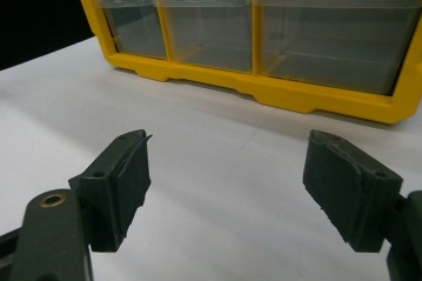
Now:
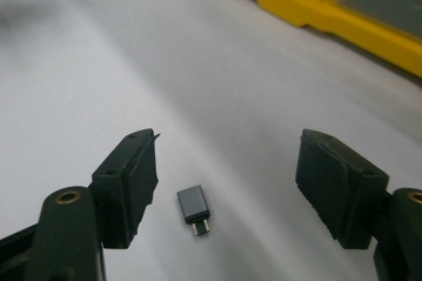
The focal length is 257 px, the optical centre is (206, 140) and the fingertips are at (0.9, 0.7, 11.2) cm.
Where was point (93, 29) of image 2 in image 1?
[11, 109]
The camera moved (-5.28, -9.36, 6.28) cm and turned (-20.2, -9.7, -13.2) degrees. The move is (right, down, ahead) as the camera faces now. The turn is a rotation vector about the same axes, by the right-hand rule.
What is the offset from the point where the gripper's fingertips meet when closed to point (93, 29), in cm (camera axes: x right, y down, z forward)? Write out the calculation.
In image 1: (11, 109)
Lens distortion: small
Without the rotation = (11, 109) rotated by (20.2, 9.7, 13.2) degrees = (74, -24)
Parallax in y = -24 - 29 = -53 px
Pixels from centre = -24 - 140 = -164 px
Depth = (focal length * move down - pixels from centre * move ahead) / parallax = (257 * (-9.36) - (-164) * 6.28) / (-53) = (-2405.52 - (-1029.92)) / (-53) = -1375.6 / (-53) = 26.0 cm
Right of the camera: about -11.6 cm
Down from the camera: about -11.4 cm
From the fingertips = (right, down, depth) - fingertips = (-11.6, -11.4, 26.0) - (0.9, 0.7, 11.2) = (-12.5, -12.1, 14.8) cm
Between the fingers? no
